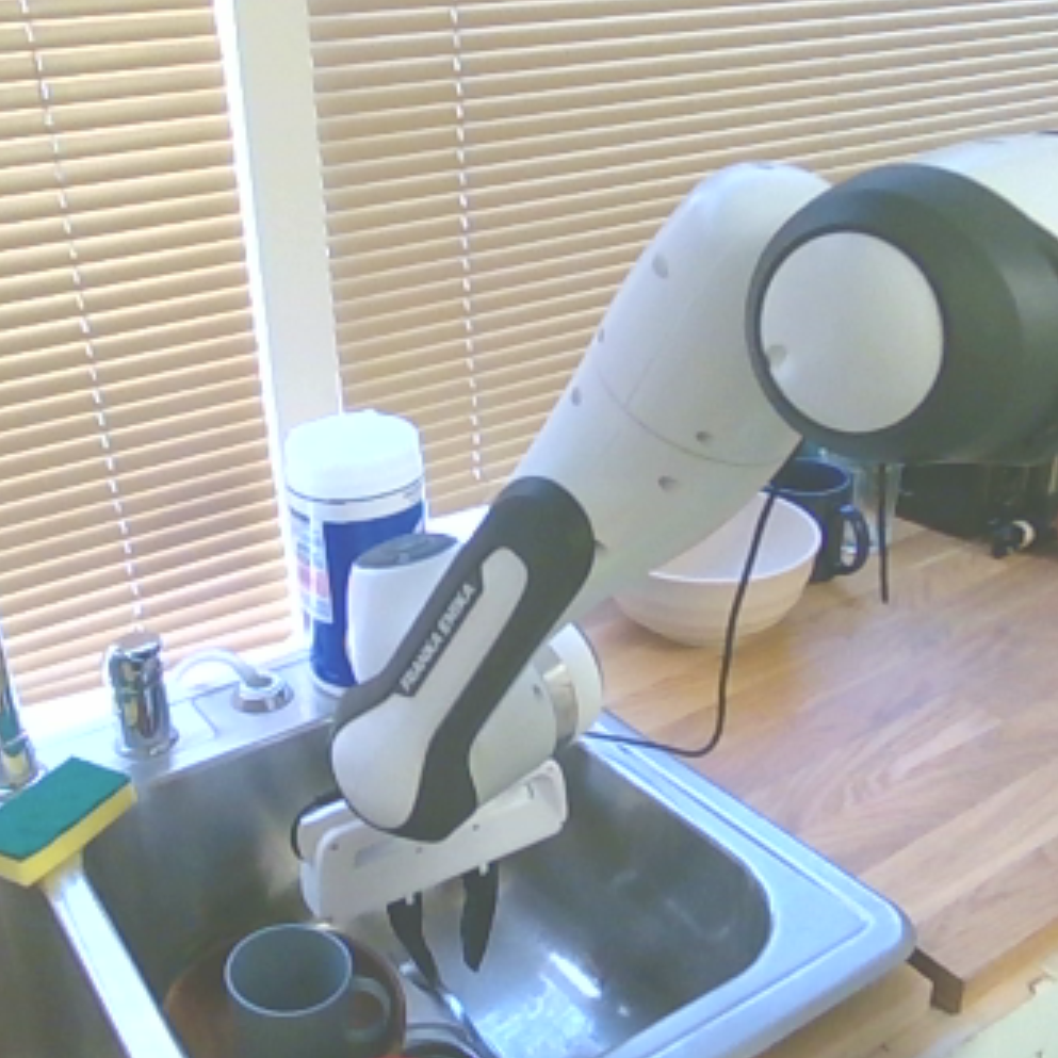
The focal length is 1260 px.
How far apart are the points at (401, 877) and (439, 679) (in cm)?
27.1
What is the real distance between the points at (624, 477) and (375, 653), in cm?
27.1
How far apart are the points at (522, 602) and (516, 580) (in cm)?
1.1
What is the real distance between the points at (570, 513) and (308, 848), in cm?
36.7
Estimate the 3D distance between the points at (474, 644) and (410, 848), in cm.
28.6
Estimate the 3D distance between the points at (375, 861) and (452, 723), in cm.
24.1
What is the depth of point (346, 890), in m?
0.85
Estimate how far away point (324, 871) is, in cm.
84.0
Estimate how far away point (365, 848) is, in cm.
85.4
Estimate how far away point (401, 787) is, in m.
0.69
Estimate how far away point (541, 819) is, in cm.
91.6
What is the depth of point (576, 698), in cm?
75.5
